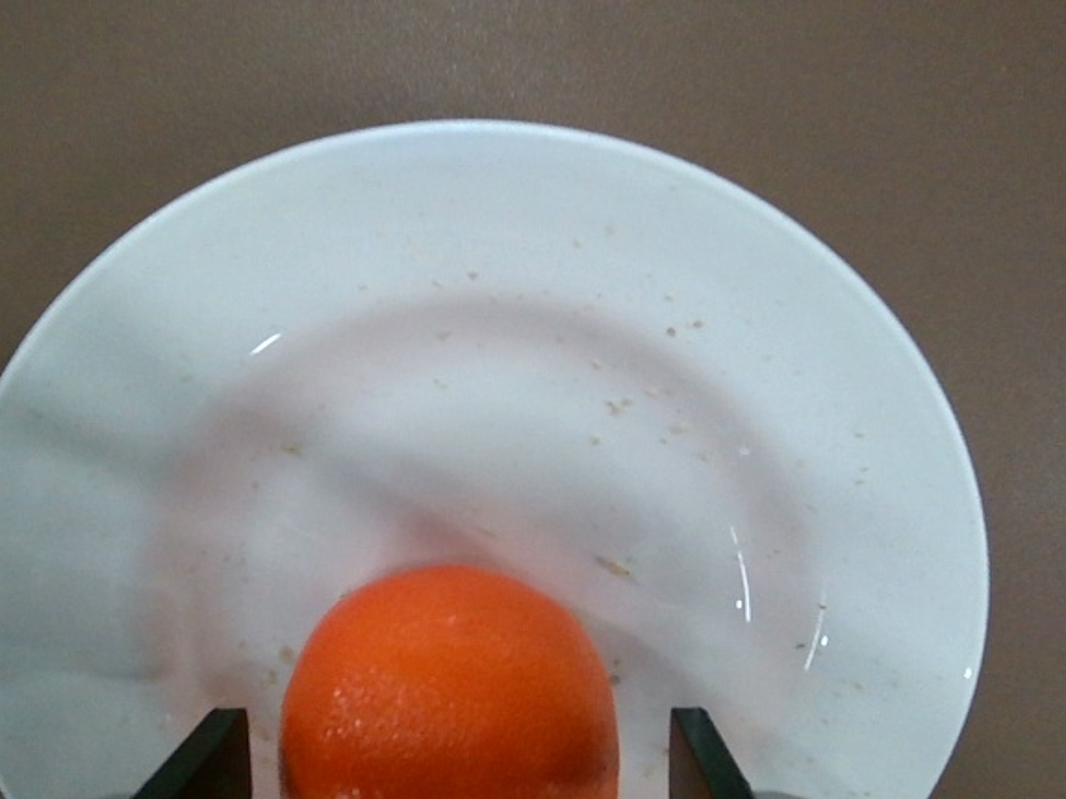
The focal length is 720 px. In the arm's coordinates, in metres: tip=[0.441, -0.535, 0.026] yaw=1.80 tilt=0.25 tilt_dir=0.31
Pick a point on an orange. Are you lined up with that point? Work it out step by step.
Orange: pixel (449, 725)
Where the gripper would land: (461, 724)
Gap right in the picture ≈ 0.000 m
Gap up in the picture ≈ 0.021 m
Picture right, in the arm's axes = (cos(yaw), sin(yaw)) = (cos(1.80), sin(1.80)) = (-0.227, 0.974)
Picture up, in the arm's axes = (-sin(yaw), cos(yaw)) = (-0.974, -0.227)
Move = gap right * picture right + gap up * picture up = 0.000 * (-0.227, 0.974) + 0.021 * (-0.974, -0.227) = (-0.020, -0.005) m
Goal = tip + move = (0.441, -0.535) + (-0.020, -0.005) = (0.421, -0.540) m
Distance to move = sqrt((-0.020)^2 + (-0.005)^2) = 0.021 m
Lined up (within 0.02 m)? 0.021 >= 0.02, so no
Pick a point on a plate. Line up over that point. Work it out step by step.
Plate: pixel (520, 334)
Where the gripper would land: (461, 724)
Gap right in the picture ≈ 0.016 m
Gap up in the picture ≈ 0.085 m
Picture right, in the arm's axes = (cos(yaw), sin(yaw)) = (cos(1.80), sin(1.80)) = (-0.227, 0.974)
Picture up, in the arm's axes = (-sin(yaw), cos(yaw)) = (-0.974, -0.227)
Move = gap right * picture right + gap up * picture up = 0.016 * (-0.227, 0.974) + 0.085 * (-0.974, -0.227) = (-0.086, -0.004) m
Goal = tip + move = (0.441, -0.535) + (-0.086, -0.004) = (0.355, -0.539) m
Distance to move = sqrt((-0.086)^2 + (-0.004)^2) = 0.086 m
Already lined up (within 0.02 m)? 0.086 >= 0.02, so no
